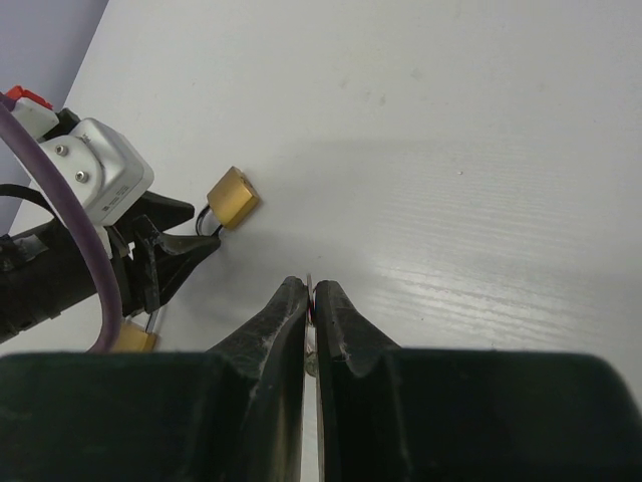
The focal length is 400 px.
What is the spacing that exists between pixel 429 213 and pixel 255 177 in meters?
0.171

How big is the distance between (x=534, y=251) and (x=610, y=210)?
0.142ft

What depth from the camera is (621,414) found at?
0.031 m

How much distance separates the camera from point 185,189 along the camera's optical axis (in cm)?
41.5

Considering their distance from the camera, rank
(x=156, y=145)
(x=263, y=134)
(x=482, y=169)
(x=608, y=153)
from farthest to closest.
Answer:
(x=156, y=145) → (x=263, y=134) → (x=482, y=169) → (x=608, y=153)

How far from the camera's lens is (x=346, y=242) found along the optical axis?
11.46 inches

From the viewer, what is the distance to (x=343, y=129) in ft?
1.069

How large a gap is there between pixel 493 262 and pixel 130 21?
0.674 m

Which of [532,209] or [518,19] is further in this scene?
[518,19]

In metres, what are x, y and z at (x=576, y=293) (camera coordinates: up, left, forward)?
(-0.030, -0.137, 0.207)

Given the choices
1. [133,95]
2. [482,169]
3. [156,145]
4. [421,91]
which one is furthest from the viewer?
[133,95]

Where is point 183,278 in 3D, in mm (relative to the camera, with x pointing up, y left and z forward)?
(-34, 113, 328)

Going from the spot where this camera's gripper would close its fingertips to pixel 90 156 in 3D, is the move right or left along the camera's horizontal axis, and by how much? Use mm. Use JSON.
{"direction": "left", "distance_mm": 110}

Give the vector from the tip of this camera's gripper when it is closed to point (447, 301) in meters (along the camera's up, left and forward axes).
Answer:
(-0.020, -0.082, 0.091)

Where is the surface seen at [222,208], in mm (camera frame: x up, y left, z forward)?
(27, 86, 353)

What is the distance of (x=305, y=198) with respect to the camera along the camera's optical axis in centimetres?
32.5

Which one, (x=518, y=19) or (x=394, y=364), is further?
(x=518, y=19)

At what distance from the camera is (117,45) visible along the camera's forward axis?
627 mm

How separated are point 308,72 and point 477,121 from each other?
174mm

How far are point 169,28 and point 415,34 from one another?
395mm

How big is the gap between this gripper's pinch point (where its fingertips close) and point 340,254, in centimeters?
14.3

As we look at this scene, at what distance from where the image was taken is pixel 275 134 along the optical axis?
366 millimetres

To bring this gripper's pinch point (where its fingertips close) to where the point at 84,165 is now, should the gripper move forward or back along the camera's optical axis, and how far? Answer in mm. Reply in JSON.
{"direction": "forward", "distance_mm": 44}

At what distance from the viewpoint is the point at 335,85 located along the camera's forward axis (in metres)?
0.345

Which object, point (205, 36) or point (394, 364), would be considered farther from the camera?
point (205, 36)

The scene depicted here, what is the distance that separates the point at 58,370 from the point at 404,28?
357mm

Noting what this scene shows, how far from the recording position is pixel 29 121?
0.622ft
